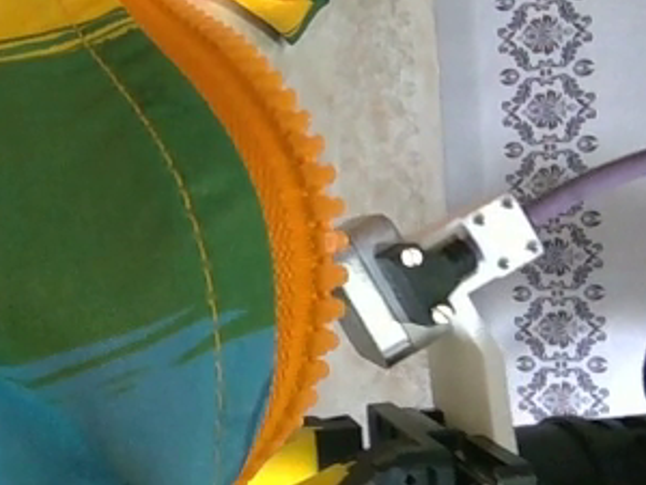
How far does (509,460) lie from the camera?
22.6 centimetres

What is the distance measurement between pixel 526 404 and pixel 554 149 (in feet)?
0.698

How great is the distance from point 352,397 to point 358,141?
142 mm

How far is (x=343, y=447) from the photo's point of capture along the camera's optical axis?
0.276m

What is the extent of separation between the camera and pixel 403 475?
0.719 ft

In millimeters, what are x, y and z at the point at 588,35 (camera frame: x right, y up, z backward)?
(205, 162, -698)

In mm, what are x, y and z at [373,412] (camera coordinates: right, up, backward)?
(16, -55, -280)

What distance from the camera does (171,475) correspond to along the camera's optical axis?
8.3cm

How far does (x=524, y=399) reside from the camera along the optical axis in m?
0.743

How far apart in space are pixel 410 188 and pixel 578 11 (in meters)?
0.231

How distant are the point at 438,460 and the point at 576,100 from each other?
53.6 centimetres

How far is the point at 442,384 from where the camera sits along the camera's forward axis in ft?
0.843

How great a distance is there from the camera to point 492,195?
733mm

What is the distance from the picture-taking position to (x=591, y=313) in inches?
28.28

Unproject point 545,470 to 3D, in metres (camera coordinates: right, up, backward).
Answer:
(0.063, -0.066, -0.254)

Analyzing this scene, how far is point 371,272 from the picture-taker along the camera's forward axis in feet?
0.793

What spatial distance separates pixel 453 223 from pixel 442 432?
0.060 metres
